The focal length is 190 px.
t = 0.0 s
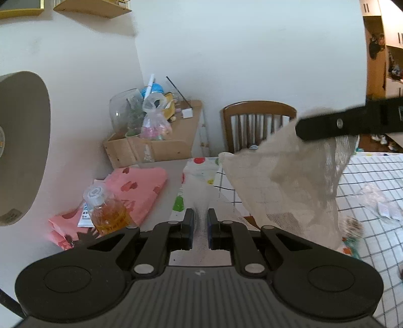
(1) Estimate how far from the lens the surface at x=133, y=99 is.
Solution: 70.5 cm
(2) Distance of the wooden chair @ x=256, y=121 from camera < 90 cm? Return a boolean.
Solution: false
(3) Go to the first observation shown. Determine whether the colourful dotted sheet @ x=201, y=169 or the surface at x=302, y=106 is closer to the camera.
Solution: the colourful dotted sheet @ x=201, y=169
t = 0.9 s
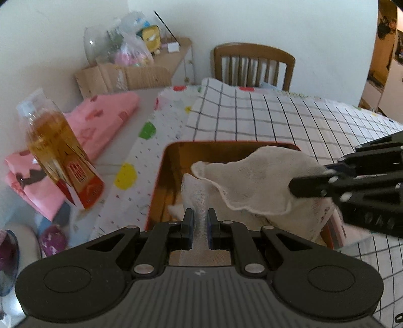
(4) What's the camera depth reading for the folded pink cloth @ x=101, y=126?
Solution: 36.9 cm
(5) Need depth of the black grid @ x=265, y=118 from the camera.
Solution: 37.9 cm
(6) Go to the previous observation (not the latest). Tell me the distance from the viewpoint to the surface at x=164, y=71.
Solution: 106.5 cm
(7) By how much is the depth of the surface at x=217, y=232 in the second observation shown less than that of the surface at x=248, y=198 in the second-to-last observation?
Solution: 5.2 cm
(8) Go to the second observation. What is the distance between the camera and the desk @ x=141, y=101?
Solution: 46.4 cm
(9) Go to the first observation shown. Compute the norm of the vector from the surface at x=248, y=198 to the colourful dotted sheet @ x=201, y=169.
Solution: 44.1 cm
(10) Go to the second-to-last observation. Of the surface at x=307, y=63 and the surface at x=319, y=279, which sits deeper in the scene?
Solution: the surface at x=307, y=63
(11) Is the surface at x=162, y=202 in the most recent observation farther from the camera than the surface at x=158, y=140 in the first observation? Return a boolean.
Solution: false
